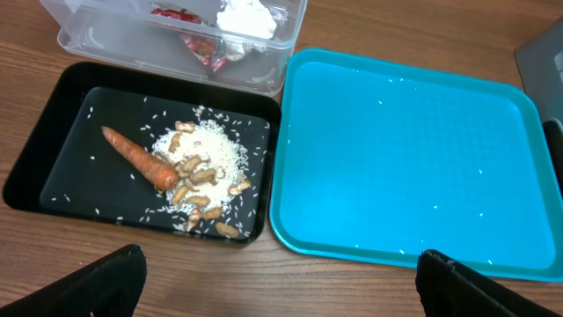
Hey, is the black tray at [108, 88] within 90 centimetres of your fingertips right now?
(A) No
(B) Yes
Answer: B
